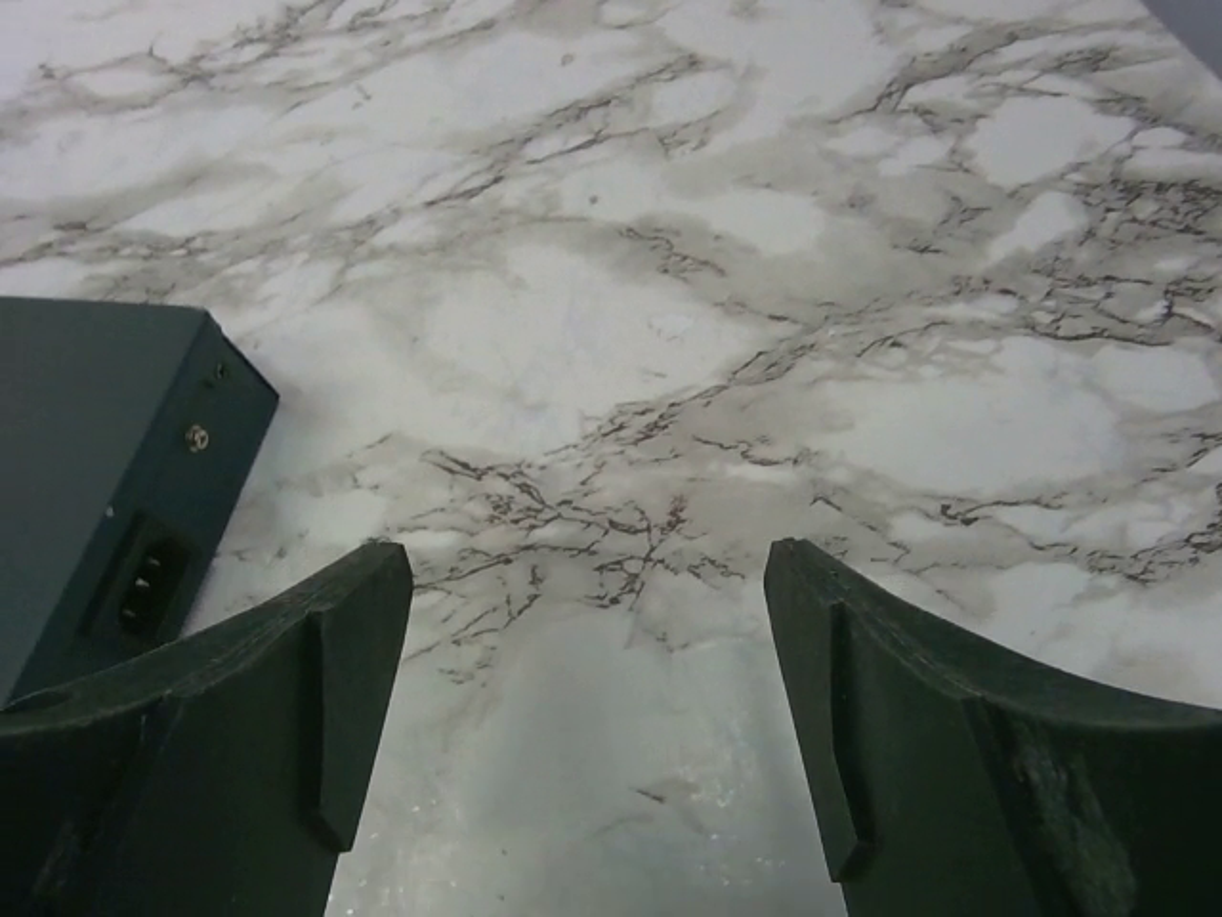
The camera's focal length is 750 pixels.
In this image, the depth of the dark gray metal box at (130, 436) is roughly 182 mm.
